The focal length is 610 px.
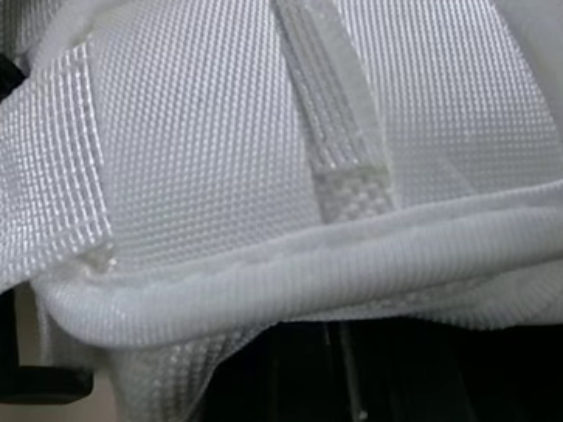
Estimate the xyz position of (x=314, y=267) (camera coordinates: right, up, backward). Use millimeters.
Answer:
(3, -5, -55)

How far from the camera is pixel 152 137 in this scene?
6.2 cm

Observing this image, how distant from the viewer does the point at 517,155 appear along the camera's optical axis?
0.063 m

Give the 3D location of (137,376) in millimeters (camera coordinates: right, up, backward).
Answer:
(-15, -17, -62)

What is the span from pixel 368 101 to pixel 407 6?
1.5 centimetres

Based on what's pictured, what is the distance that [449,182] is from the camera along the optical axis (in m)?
0.059

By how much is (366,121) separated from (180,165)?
0.063 ft

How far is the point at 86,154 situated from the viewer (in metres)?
0.064

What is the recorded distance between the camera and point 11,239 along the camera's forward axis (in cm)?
6.2

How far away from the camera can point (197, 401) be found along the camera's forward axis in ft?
0.207

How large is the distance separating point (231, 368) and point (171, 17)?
0.039 meters

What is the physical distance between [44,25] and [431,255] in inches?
2.11

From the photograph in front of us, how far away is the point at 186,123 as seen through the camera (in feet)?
0.202

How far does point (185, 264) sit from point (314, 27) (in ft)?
0.097

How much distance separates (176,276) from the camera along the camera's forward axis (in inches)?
2.25

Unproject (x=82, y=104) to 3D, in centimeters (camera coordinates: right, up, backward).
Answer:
(-2.2, 1.2, -6.6)

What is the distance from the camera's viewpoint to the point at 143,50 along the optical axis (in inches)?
2.62
